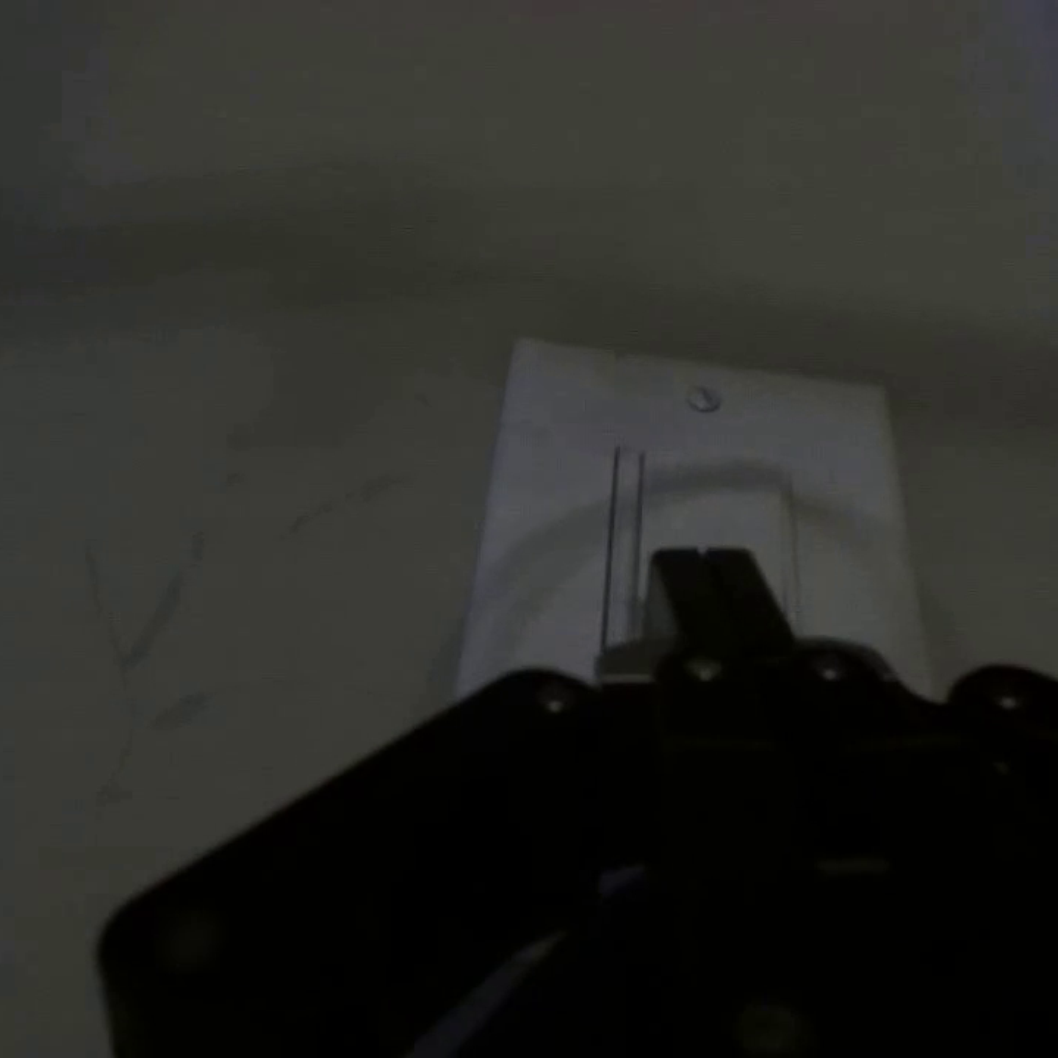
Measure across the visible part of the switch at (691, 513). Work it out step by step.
True size ≈ 8.5 cm
Opposite edges: (484, 518), (904, 508)
Size in the image = sqrt((904 - 484)^2 + (518 - 508)^2) = 420 px
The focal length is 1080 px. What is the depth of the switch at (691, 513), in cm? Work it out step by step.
Distance from the camera = focal length * true size / size in the image = 1080 * 8.5 / 420 = 21.9 cm
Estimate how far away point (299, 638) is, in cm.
18.9
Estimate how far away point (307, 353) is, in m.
0.231
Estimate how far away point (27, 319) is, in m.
0.229
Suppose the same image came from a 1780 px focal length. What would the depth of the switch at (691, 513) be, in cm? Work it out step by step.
Distance from the camera = focal length * true size / size in the image = 1780 * 8.5 / 420 = 36.0 cm
